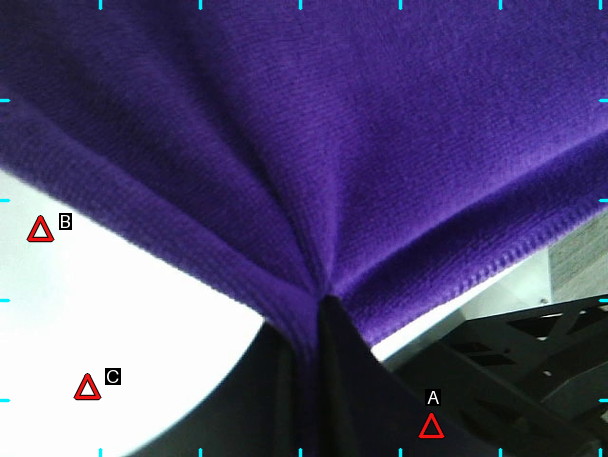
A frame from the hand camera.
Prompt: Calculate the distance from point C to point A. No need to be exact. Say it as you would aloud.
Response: Eighteen centimetres

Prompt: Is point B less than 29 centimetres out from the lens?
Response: Yes

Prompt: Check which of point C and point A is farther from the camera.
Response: Point C

